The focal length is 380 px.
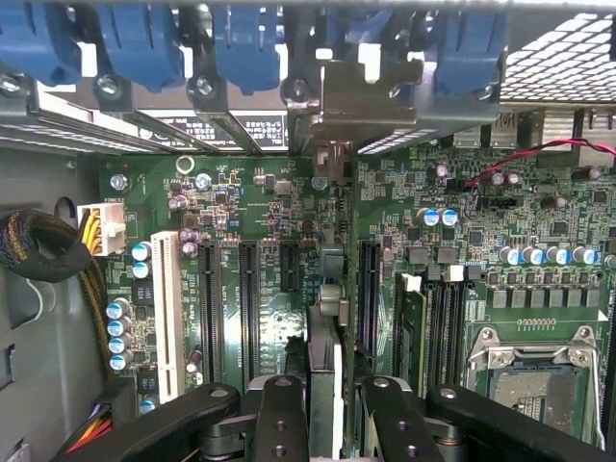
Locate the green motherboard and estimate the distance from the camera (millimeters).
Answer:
(259,202), 192 millimeters

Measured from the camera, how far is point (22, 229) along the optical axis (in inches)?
5.13

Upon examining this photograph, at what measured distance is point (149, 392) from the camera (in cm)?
19.8

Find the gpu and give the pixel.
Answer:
(326, 290)

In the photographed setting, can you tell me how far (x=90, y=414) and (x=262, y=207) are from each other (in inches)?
4.99

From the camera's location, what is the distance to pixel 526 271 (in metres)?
0.203

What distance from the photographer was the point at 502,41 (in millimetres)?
68

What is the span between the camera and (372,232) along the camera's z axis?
0.196 metres

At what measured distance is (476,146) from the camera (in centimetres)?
17.8

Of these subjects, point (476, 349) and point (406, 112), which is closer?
point (406, 112)

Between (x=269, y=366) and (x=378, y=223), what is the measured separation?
0.095m

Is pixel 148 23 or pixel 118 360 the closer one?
pixel 148 23

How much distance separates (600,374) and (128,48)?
0.892 feet

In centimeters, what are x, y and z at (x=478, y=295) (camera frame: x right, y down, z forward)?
(9.3, 3.3, 20.4)

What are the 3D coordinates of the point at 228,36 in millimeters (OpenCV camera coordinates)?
(-14, -35, 66)

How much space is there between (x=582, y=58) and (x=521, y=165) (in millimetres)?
100

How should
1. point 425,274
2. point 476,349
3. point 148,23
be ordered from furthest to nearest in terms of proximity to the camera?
point 476,349
point 425,274
point 148,23

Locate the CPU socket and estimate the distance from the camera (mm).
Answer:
[540, 375], 209 mm

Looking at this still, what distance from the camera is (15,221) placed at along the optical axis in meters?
0.131

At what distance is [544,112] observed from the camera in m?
0.163
